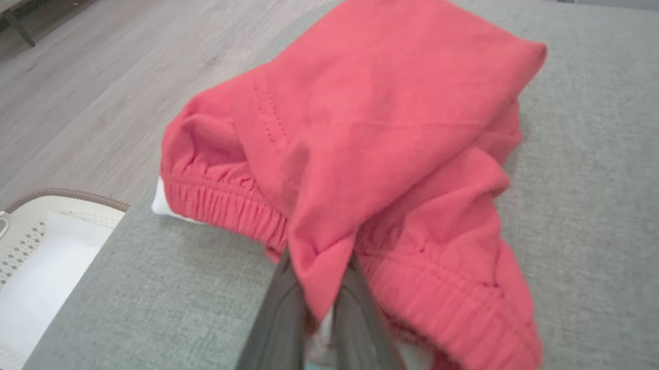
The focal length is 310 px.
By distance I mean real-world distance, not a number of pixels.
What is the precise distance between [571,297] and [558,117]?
94 mm

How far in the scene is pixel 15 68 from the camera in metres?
1.014

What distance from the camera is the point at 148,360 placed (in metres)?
0.109

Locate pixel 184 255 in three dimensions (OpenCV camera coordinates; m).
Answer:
(-0.065, 0.032, 0.134)

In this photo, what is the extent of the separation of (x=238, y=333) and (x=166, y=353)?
2.9 cm

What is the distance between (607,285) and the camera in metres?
0.106

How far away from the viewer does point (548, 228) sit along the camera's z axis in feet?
0.400

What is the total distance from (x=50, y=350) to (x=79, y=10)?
170.4 centimetres

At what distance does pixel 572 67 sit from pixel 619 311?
0.467 feet

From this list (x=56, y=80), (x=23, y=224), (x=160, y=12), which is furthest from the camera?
(x=160, y=12)

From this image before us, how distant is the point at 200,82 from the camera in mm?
861

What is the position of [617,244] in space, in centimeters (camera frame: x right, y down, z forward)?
(10.9, 2.2, 11.5)

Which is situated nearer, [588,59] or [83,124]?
[588,59]

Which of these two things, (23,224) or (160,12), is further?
(160,12)

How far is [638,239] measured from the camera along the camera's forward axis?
0.115m

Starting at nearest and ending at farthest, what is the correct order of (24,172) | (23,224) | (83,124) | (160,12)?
(23,224) < (24,172) < (83,124) < (160,12)

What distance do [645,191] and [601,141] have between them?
0.098ft

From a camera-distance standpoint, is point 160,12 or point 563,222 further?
point 160,12

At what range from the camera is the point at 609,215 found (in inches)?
4.80

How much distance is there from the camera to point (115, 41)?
105.6 centimetres

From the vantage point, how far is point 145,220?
5.92 inches

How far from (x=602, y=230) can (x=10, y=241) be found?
680 mm

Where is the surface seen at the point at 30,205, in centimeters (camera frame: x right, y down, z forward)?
(-46.4, 3.0, 44.0)
